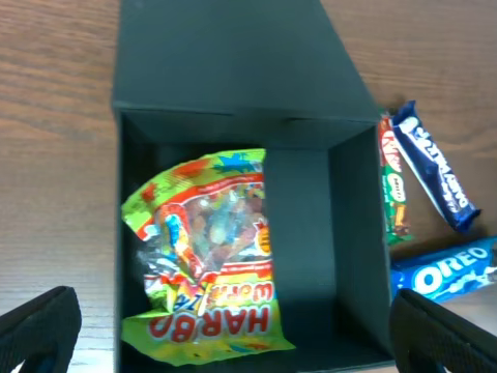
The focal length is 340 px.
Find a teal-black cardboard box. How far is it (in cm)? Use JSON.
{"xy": [239, 78], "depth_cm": 25.4}
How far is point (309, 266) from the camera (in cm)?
31.4
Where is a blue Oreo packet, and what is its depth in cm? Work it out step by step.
Position in the image: (446, 274)
Edges: (458, 247), (471, 291)
Size in pixels = sqrt((471 - 458)^2 + (291 - 247)^2) = 46 px
Real size ≈ 4.3 cm
Distance from the camera = focal length * real size / size in pixels = 340 * 4.3 / 46 = 31.8 cm
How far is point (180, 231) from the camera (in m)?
0.264
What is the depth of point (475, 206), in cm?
37.3
